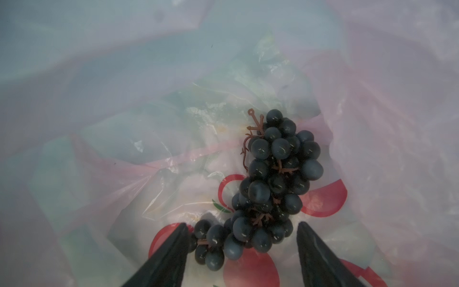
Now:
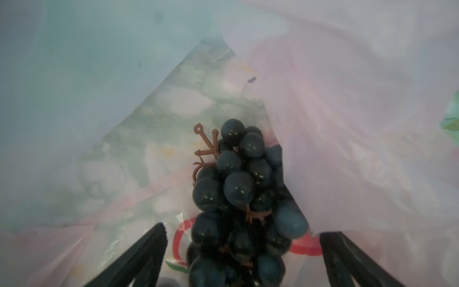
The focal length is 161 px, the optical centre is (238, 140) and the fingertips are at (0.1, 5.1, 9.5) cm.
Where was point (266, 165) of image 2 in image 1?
[297, 140]
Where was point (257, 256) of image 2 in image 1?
[285, 194]
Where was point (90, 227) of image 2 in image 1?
[154, 170]
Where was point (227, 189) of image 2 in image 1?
[273, 147]
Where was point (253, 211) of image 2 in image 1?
[284, 168]
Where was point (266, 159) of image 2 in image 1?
[297, 136]
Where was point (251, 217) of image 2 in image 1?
[282, 171]
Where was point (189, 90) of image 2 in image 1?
[240, 87]
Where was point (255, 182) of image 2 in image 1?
[290, 148]
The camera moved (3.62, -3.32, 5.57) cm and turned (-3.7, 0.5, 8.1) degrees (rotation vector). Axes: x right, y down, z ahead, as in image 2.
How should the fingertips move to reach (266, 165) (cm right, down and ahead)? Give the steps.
In image 1: (297, 140)
Lens distortion: small
With the camera's turn undone = (297, 140) rotated by (3.7, -0.5, -8.1) degrees = (294, 121)
Parallax in y = 121 - 165 = -44 px
Pixels from centre = 121 - 140 = -19 px
Depth = (focal length * move down - pixels from centre * move ahead) / parallax = (161 * (-3.32) - (-19) * 5.57) / (-44) = (-534.52 - (-105.83)) / (-44) = -428.69 / (-44) = 9.7 cm
Right of the camera = (x - centre x) * depth / focal length = (266 - 238) * 9.7 / 161 = 1.7 cm
Down from the camera = (y - centre y) * depth / focal length = (165 - 140) * 9.7 / 161 = 1.5 cm
From the fingertips = (right, down, depth) - fingertips = (1.7, 1.5, 9.7) - (0.1, 5.1, 9.5) = (1.6, -3.6, 0.2) cm
If I closed now, would that point be between the fingertips? no
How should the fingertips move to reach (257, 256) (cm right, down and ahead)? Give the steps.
In image 1: (285, 194)
Lens distortion: small
With the camera's turn undone = (285, 194) rotated by (3.7, -0.5, -8.1) degrees = (289, 176)
Parallax in y = 176 - 256 = -80 px
Pixels from centre = 176 - 140 = 36 px
Depth = (focal length * move down - pixels from centre * move ahead) / parallax = (161 * (-3.32) - 36 * 5.57) / (-80) = (-534.52 - 200.52) / (-80) = -735.04 / (-80) = 9.2 cm
Right of the camera: about 1.1 cm
Down from the camera: about 6.2 cm
From the fingertips = (right, down, depth) - fingertips = (1.1, 6.2, 9.2) - (0.1, 5.1, 9.5) = (1.0, 1.1, -0.3) cm
If I closed now, would that point be between the fingertips? yes
